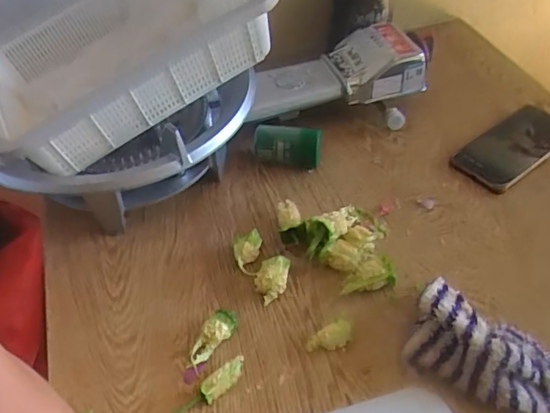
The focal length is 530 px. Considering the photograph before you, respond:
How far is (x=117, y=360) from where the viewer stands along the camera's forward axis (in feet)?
1.683

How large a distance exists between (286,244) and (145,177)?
0.574 ft

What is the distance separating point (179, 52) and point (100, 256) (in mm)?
246

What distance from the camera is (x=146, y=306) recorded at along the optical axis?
54.1 centimetres

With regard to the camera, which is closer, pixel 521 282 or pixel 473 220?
pixel 521 282

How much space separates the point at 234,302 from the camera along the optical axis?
1.778 feet

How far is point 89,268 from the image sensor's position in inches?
22.66

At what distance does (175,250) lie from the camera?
0.599 meters

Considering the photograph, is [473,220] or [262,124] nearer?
[473,220]

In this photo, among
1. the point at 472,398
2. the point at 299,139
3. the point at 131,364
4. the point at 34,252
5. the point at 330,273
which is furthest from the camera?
the point at 34,252

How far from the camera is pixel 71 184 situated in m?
0.512

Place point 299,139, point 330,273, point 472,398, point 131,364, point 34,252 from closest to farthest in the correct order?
point 472,398 → point 131,364 → point 330,273 → point 299,139 → point 34,252

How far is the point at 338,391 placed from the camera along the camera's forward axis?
0.482 m

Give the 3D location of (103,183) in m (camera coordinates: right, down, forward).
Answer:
(-0.166, -0.022, 0.506)

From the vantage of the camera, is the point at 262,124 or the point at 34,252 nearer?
the point at 262,124

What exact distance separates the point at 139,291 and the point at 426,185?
35.8 centimetres

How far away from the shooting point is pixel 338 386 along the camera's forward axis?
19.09 inches

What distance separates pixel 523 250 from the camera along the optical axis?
58.4cm

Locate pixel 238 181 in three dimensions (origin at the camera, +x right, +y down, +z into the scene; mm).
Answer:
(-47, -32, 679)

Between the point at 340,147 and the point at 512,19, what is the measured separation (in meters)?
0.499

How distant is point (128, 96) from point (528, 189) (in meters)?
0.465

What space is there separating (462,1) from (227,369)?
0.765 m

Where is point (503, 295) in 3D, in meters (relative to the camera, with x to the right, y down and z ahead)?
(0.231, 0.090, 0.546)
